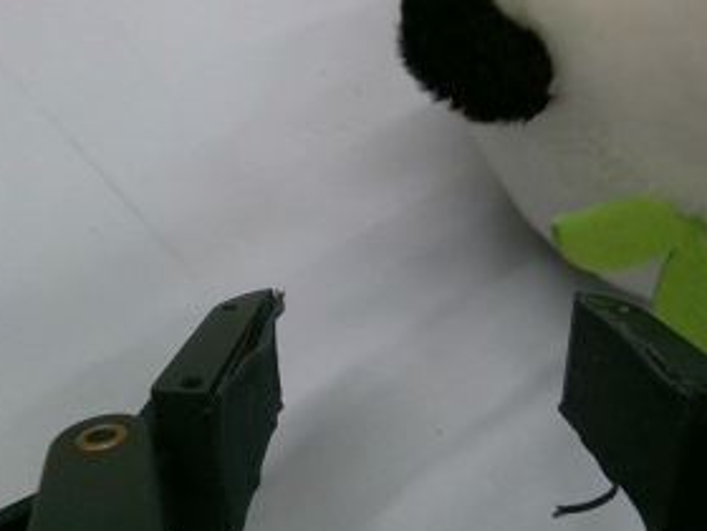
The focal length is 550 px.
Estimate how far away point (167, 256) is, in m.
0.14
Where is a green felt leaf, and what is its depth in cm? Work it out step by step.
Pixel: (612, 233)
Opposite edges: (620, 201), (638, 261)
Size in pixels = sqrt((638 - 620)**2 + (261 - 201)**2) = 63 px
True size ~ 1.2 cm
Depth = focal length * true size / size in pixels = 550 * 1.2 / 63 = 10.5 cm
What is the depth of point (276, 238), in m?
0.15
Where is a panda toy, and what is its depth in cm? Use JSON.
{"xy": [690, 125], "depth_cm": 9.8}
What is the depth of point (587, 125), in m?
0.11
